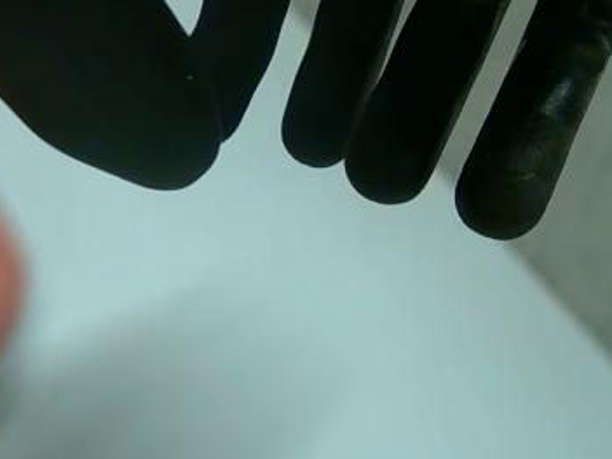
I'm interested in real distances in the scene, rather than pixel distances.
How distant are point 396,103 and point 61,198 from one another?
24.9 cm

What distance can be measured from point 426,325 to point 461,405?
0.212 ft

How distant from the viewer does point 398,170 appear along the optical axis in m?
0.133

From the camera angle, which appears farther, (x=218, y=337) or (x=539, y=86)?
(x=218, y=337)

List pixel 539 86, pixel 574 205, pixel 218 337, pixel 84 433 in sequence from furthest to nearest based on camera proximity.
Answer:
pixel 574 205
pixel 218 337
pixel 84 433
pixel 539 86

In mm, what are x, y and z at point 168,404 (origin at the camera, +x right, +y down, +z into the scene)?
(-59, 75, 295)

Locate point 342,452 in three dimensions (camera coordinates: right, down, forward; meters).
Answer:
(0.018, 0.111, 0.343)

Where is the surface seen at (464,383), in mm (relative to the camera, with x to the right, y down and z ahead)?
(107, 103, 467)

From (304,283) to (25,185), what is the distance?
17.2 centimetres

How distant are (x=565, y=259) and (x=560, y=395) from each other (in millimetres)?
170

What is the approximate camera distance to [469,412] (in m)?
0.443

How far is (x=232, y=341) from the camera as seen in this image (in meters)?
0.346

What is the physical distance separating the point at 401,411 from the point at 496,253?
1.025 ft

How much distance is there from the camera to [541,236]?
27.14 inches

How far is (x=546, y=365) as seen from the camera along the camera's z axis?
0.580 m

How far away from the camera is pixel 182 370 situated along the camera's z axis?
312 millimetres

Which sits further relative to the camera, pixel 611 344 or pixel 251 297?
pixel 611 344

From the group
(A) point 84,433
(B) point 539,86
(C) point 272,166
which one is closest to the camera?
(B) point 539,86

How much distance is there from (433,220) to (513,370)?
6.05 inches

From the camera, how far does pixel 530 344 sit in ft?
1.923

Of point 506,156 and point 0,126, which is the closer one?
point 506,156

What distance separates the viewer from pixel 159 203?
384mm

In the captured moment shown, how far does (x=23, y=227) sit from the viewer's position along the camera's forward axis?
314 millimetres
